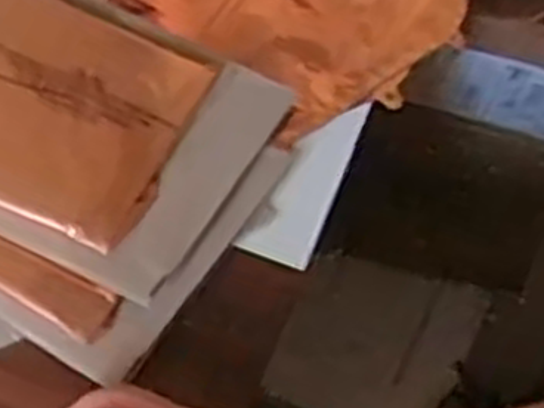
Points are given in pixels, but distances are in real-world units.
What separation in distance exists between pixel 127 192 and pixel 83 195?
2.3 centimetres

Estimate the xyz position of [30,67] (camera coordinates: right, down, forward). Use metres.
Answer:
(-0.134, -0.076, 0.575)

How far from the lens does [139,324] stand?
494 millimetres

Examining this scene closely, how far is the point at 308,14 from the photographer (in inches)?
25.75

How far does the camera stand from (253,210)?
1.816 ft

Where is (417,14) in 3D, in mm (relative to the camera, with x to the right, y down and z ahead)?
(90, -119, 672)

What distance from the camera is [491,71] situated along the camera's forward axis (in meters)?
0.811

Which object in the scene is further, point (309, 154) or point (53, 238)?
point (309, 154)

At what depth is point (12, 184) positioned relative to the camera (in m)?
0.539

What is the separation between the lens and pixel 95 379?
1.592 ft

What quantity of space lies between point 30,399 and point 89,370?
0.031 metres

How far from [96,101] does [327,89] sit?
13.8 centimetres

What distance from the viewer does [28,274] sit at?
509mm

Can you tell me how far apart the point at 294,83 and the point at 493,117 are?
290mm

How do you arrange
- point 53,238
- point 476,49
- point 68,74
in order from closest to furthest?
point 53,238 → point 68,74 → point 476,49

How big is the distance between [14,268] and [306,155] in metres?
0.176

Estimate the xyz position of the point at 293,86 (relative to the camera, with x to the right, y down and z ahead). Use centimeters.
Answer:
(1.2, -6.8, 61.4)

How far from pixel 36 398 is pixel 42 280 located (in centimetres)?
6.0

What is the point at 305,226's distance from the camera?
561 mm

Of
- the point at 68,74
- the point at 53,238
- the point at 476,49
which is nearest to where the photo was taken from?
the point at 53,238

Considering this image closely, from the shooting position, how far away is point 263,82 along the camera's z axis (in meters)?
0.599

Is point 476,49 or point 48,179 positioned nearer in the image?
point 48,179
